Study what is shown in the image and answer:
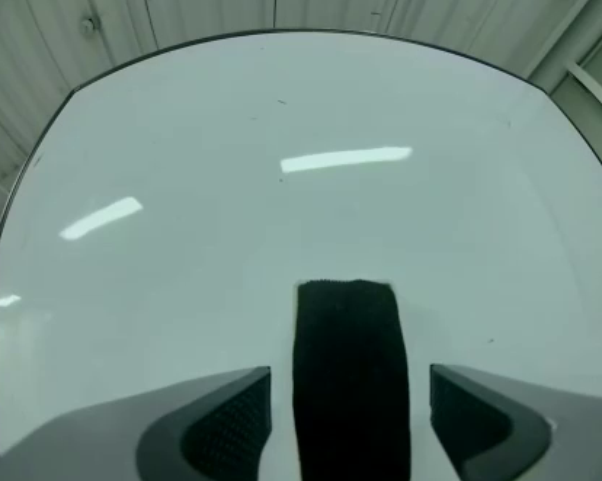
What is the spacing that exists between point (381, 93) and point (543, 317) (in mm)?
267

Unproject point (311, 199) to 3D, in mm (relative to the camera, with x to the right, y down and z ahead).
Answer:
(7, -27, 146)

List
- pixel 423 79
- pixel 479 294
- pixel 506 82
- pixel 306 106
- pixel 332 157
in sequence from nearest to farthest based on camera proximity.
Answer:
1. pixel 479 294
2. pixel 332 157
3. pixel 306 106
4. pixel 423 79
5. pixel 506 82

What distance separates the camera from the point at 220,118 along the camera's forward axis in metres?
0.185

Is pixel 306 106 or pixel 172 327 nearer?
pixel 172 327

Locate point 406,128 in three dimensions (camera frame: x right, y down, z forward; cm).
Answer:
(9.3, -10.8, 18.0)

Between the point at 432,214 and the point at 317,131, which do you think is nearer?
the point at 432,214

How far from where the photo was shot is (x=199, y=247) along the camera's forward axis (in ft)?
0.441

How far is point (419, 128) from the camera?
181 mm

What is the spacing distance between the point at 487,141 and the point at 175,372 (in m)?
0.340

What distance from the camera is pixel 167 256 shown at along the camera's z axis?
13.3cm

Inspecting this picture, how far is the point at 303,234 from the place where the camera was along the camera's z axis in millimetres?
136

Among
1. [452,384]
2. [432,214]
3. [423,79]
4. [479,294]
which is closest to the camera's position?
[452,384]

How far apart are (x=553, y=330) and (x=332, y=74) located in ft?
1.097

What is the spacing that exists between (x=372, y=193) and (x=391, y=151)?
0.167ft

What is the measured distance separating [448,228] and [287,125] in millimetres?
152

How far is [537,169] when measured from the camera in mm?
169

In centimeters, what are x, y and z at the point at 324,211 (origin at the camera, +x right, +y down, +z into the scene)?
(1.5, -1.9, 14.2)

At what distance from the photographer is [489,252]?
12.6 cm

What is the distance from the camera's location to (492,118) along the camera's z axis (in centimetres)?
20.4

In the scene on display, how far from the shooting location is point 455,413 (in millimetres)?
45

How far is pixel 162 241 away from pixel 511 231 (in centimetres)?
26.5

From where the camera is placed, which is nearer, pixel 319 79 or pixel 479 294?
pixel 479 294
